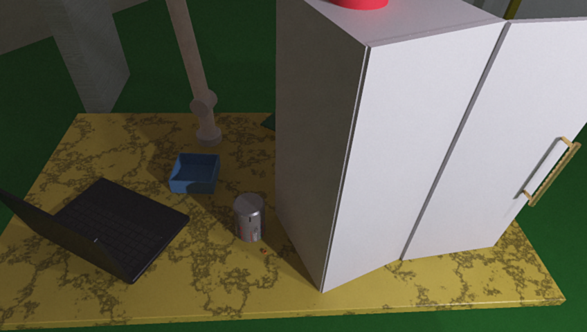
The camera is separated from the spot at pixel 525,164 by 0.689 m.
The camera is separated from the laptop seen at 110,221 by 0.899 m.
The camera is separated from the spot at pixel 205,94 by 1.027 m.
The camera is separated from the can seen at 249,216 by 0.811 m.
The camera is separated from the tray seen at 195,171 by 1.051 m.
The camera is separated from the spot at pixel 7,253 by 0.838 m.
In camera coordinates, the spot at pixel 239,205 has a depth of 0.828 m.
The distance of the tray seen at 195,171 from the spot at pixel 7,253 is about 0.477 m.
